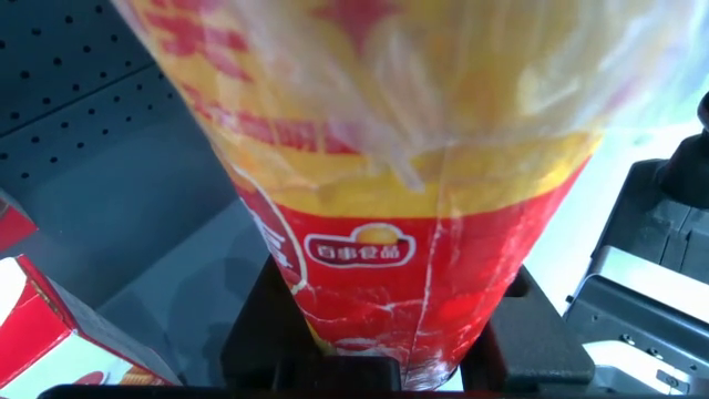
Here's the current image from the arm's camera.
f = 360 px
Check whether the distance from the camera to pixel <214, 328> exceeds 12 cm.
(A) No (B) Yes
(B)
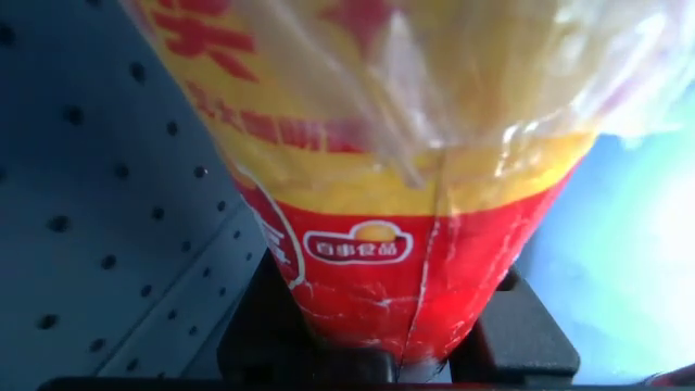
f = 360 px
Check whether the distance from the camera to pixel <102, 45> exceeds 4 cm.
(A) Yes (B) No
(A)
